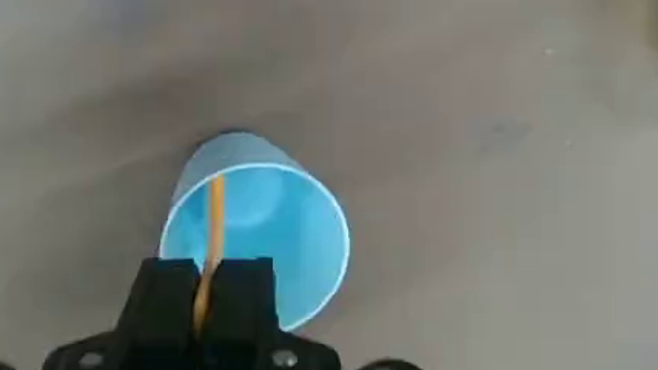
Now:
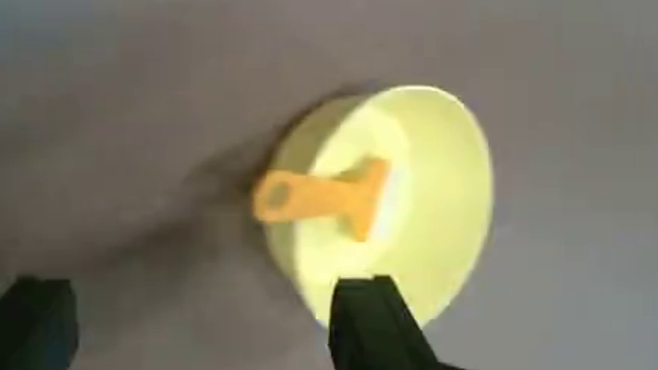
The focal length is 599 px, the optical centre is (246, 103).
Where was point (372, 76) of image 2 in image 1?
out of view
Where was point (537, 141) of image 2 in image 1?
out of view
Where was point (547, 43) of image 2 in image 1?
out of view
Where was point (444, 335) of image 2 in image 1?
out of view
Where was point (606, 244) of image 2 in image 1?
out of view
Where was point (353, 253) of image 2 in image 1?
out of view
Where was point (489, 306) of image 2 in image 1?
out of view
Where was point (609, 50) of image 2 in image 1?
out of view
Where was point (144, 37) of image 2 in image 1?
out of view
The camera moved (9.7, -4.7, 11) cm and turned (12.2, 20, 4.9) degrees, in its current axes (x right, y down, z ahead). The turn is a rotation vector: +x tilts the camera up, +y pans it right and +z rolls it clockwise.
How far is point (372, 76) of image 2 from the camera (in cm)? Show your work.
Match in image 1: out of view, so can't triangulate
Estimated depth ~ 30.7 cm
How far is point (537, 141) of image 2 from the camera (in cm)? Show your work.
Match in image 1: out of view, so can't triangulate
Estimated depth ~ 38.7 cm
